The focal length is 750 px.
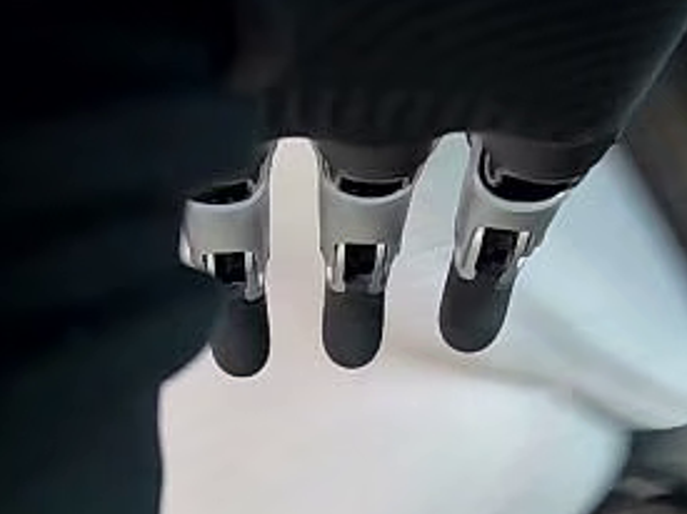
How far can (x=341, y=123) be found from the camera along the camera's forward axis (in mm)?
76

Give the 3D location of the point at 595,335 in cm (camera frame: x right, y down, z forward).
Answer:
(11.7, 3.7, 35.5)

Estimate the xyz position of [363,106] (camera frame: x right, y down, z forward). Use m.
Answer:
(0.002, -0.014, 0.074)

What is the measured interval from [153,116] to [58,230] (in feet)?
0.034

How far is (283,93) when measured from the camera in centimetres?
7.2

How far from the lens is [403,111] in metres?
0.075

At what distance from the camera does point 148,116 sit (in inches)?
2.14

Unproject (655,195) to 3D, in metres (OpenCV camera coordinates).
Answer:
(0.272, -0.050, 0.691)

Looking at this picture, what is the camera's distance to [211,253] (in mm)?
123

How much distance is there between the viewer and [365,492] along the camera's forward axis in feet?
1.161

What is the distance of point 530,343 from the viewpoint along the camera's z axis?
0.324m

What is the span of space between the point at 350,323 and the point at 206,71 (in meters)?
0.107

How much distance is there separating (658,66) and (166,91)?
0.052 m

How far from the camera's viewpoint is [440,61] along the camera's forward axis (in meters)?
0.071

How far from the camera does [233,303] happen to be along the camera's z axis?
0.442ft
